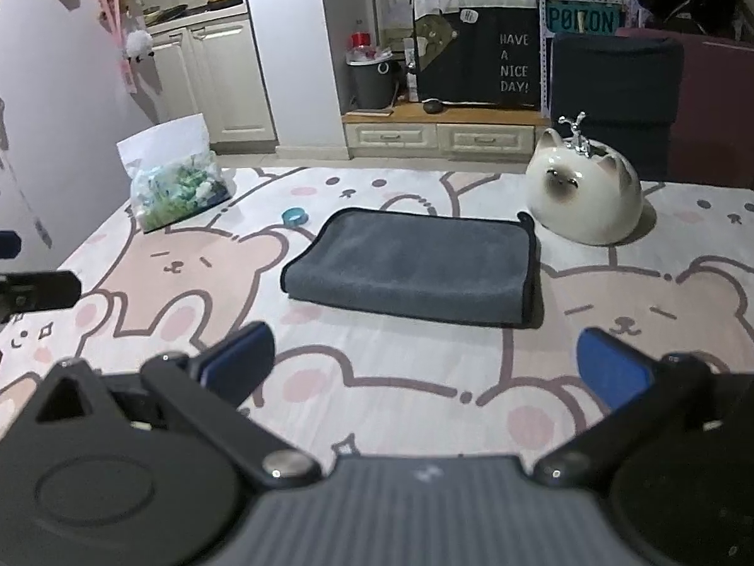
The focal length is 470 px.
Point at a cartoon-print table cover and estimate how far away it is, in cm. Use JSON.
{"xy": [712, 277], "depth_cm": 52.2}
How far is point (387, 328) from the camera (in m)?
0.516
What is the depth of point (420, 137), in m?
2.408
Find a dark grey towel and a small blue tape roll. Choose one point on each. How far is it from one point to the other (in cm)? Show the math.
Dark grey towel: at (443, 269), depth ≈ 57.6 cm
Small blue tape roll: at (295, 218), depth ≈ 71.1 cm
Difference in the image plane ≈ 23.3 cm
Depth difference = 71.1 - 57.6 = 13.5 cm
Total distance = √(difference in the image plane² + depth difference²) = √(23.3² + 13.5²) = 26.9 cm
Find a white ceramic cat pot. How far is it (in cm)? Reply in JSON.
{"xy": [583, 189], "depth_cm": 57.4}
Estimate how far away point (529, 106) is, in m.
2.267
